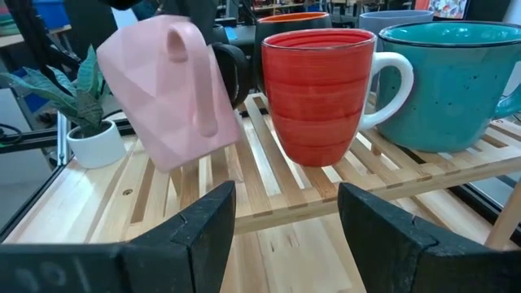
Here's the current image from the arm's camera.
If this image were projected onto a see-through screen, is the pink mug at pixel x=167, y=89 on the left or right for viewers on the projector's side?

left

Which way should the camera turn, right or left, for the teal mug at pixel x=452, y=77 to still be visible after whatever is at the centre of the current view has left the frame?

right

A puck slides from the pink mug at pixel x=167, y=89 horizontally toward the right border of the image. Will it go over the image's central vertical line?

yes

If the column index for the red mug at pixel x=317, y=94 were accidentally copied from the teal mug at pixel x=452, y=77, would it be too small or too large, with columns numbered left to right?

too large

